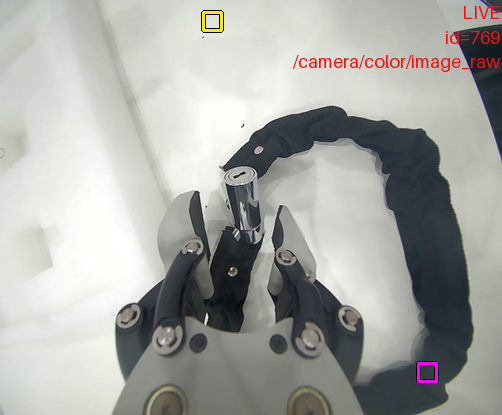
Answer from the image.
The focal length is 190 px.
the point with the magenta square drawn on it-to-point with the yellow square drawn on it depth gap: 3.9 centimeters
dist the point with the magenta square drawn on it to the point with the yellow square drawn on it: 30.1 centimeters
